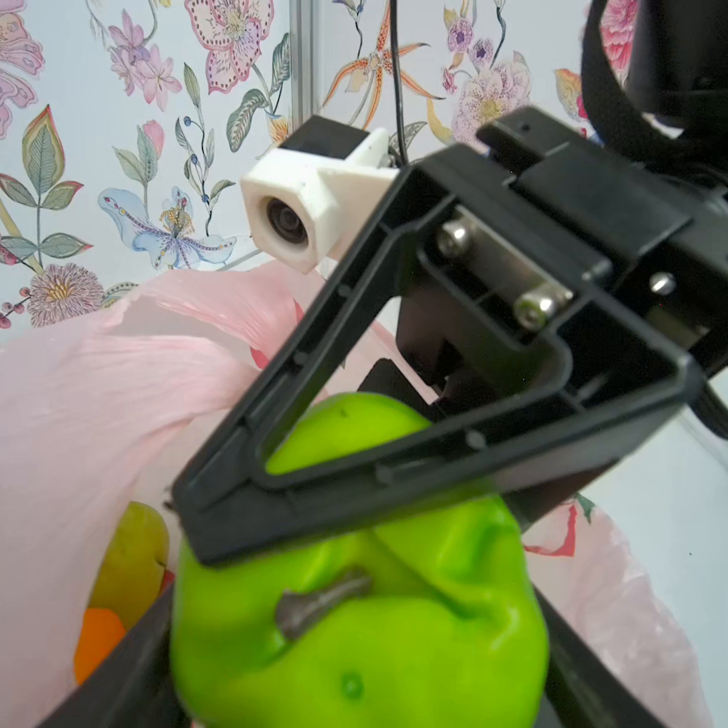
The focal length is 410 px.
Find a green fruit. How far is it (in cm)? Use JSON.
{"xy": [427, 653], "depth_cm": 5.7}
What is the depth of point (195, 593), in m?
0.064
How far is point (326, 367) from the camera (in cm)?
7.5
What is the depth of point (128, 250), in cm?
56.5
